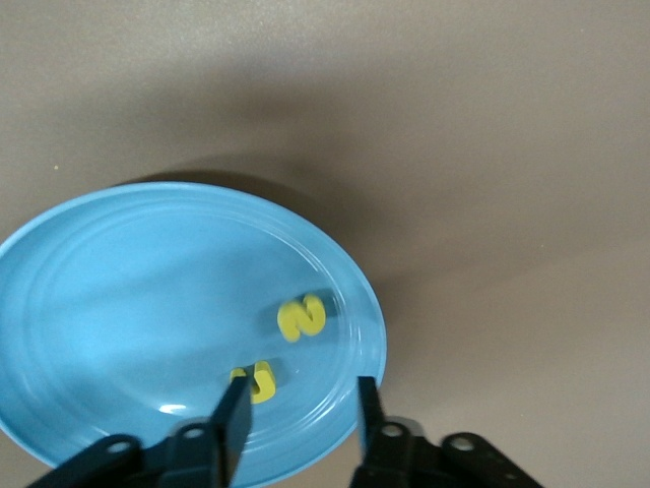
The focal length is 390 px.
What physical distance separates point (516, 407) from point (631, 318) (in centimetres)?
9.6

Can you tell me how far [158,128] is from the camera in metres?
0.17

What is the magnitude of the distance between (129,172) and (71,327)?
8.6 cm

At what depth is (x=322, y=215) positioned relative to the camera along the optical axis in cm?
19.5

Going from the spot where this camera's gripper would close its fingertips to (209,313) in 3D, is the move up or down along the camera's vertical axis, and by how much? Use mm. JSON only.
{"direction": "up", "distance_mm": 28}

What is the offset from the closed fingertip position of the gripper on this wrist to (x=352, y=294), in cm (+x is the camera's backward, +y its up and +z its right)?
(-3.2, 4.0, 2.3)

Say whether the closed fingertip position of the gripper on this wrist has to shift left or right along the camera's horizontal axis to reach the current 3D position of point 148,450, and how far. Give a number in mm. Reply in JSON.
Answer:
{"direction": "left", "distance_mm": 42}

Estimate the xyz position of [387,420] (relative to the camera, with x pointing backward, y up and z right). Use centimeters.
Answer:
(-12.1, -5.3, 1.8)

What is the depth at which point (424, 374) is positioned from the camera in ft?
0.82

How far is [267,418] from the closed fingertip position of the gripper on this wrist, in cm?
8.8

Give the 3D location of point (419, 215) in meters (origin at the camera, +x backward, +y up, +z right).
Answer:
(-0.202, 0.017, 0.047)

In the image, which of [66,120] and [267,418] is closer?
[66,120]

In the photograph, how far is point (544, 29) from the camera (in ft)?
0.57

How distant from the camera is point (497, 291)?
0.23 meters

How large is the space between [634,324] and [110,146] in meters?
0.33

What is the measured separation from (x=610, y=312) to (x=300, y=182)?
21.8 centimetres

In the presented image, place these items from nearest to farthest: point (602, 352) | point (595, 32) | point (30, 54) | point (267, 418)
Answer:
point (30, 54), point (595, 32), point (267, 418), point (602, 352)

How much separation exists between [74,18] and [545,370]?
0.32 meters

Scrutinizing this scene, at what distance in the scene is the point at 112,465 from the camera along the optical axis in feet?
0.33

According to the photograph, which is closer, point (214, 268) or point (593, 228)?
point (214, 268)

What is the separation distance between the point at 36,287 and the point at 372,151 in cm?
16.8

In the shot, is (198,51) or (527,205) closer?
(198,51)

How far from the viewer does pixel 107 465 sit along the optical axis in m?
0.10

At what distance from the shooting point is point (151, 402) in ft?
0.73

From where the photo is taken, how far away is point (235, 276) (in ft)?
0.65

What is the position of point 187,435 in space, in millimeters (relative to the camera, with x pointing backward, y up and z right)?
(-114, -55, -41)

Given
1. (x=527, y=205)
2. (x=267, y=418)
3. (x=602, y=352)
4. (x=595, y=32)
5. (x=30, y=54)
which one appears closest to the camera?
(x=30, y=54)
